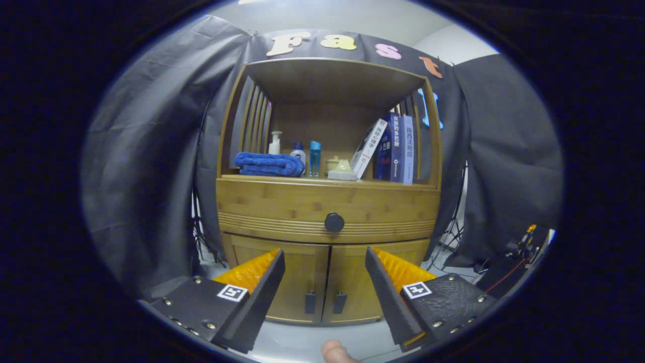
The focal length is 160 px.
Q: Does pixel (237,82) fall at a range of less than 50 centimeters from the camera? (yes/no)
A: yes
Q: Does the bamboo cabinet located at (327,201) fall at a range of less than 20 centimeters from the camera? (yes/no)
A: no
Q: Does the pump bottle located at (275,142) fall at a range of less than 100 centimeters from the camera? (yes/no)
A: yes
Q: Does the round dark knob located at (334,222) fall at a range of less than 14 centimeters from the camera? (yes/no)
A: no
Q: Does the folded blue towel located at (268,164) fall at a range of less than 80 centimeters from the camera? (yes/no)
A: yes
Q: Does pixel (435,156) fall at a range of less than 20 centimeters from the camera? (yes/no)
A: no
